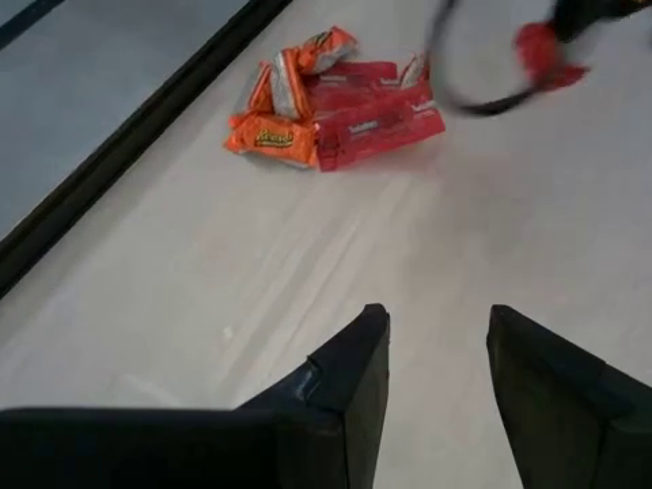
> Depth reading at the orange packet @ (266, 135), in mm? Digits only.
369
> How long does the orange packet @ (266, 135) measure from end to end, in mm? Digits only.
71
